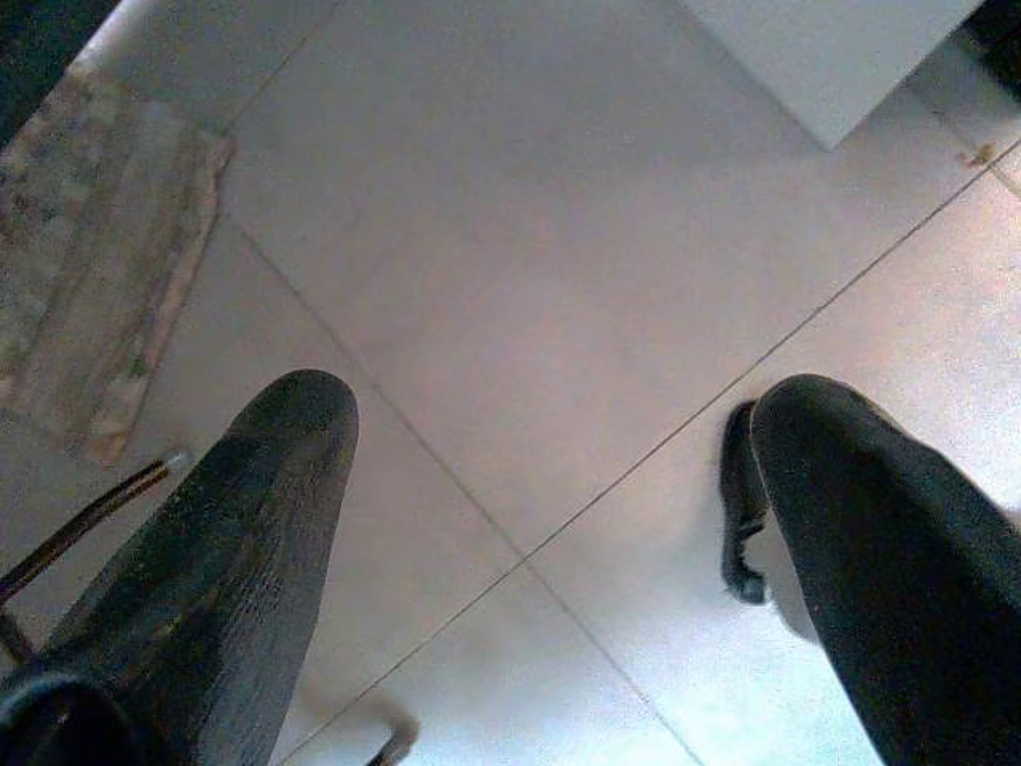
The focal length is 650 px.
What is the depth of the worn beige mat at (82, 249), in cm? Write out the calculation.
Physical span ≈ 38.7 cm
Endpoints: (13, 418), (145, 99)
Span in the image = √((145 - 13)² + (418 - 99)²) = 345 px
Depth = focal length × physical span / span in the image = 650 × 38.7 / 345 = 72.9 cm
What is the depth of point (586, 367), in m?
0.625
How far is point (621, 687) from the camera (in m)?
0.625
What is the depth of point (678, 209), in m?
0.606
